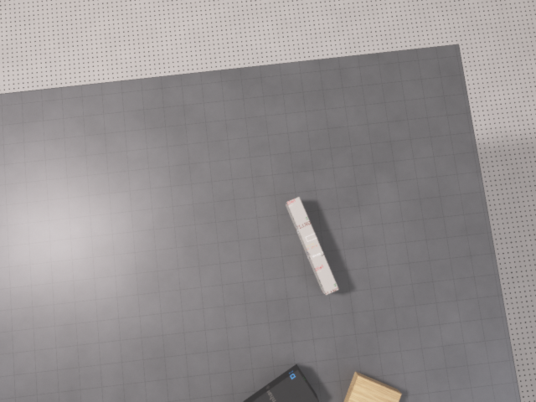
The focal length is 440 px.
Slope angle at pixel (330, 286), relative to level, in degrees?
0
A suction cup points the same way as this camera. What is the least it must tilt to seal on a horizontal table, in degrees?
7
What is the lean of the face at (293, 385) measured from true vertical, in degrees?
90
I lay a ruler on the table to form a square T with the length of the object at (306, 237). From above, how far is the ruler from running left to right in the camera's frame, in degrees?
24
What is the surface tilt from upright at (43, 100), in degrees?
90
